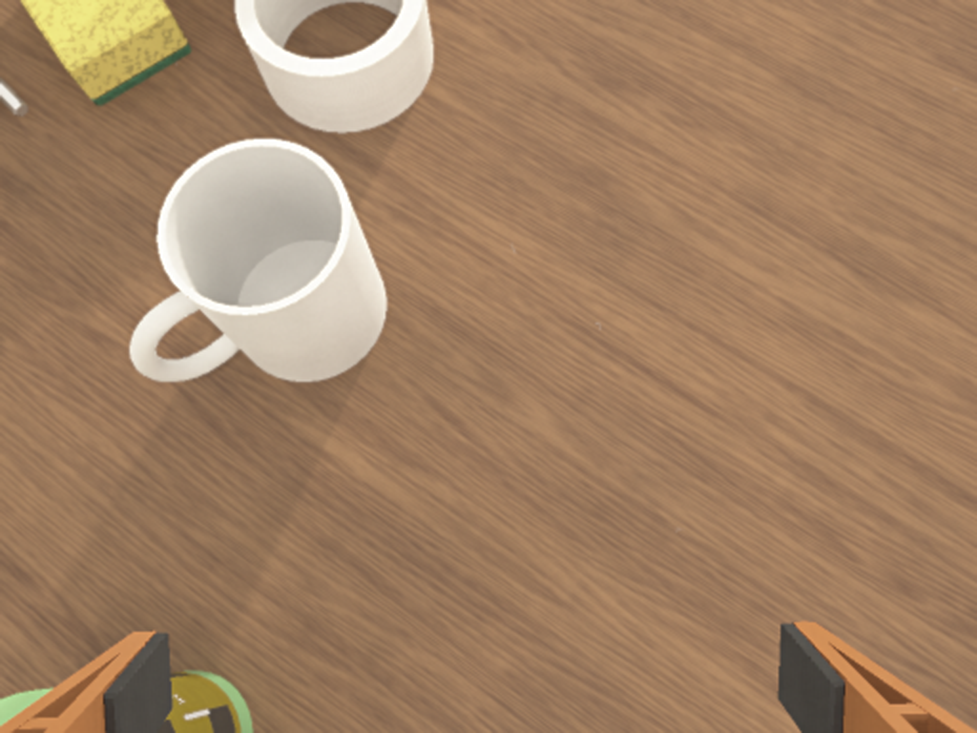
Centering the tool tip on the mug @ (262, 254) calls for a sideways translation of 10.6 cm to the left.
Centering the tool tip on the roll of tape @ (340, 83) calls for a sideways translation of 6.5 cm to the left.
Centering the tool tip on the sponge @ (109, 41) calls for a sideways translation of 18.8 cm to the left.
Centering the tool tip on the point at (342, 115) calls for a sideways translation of 6.8 cm to the left.
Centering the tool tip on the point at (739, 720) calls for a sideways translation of 11.2 cm to the right.
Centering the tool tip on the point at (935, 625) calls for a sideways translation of 20.0 cm to the right.
